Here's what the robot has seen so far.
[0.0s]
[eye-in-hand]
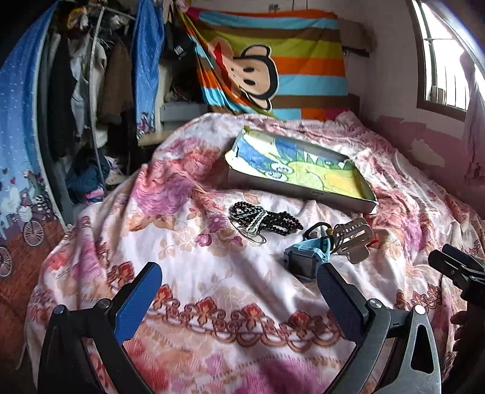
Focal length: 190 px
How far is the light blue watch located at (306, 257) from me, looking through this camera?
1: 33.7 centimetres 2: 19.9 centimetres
2
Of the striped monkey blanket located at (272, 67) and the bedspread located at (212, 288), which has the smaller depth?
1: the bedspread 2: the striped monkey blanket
1
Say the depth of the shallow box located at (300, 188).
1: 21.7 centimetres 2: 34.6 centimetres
2
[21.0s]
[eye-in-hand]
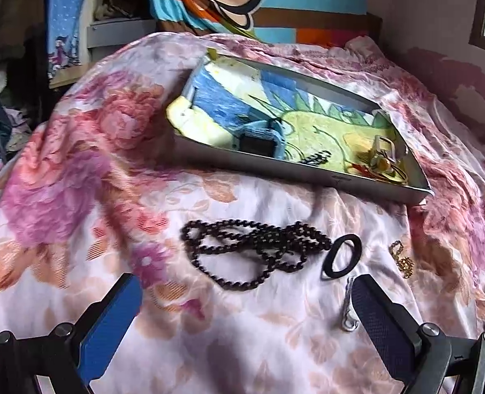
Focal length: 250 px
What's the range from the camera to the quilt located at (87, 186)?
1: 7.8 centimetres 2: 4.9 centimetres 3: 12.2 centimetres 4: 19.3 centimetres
4
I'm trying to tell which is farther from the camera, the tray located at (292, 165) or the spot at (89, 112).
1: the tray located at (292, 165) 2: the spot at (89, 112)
2
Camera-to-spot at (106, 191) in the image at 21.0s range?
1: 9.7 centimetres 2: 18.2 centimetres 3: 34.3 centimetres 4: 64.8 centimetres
2
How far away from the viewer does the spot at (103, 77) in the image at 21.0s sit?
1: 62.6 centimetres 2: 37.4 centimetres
2
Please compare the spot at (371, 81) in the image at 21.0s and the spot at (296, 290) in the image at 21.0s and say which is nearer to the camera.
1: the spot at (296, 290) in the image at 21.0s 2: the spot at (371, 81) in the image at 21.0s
1
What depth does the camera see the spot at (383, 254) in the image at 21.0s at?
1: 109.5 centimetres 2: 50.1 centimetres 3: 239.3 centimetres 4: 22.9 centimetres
4
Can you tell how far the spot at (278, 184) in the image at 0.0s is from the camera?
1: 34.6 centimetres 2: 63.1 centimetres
1
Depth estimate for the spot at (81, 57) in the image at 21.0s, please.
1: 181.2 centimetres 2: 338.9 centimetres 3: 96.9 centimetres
3
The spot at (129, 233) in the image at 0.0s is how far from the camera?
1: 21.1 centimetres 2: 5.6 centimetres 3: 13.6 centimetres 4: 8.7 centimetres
1
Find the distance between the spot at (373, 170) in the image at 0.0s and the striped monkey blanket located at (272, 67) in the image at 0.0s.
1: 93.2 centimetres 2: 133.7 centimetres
2
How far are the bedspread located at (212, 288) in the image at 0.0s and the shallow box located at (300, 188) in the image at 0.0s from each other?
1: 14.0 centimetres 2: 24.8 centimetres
2
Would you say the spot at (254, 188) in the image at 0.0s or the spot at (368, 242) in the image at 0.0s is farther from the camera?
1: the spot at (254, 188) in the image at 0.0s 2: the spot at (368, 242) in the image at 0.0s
1
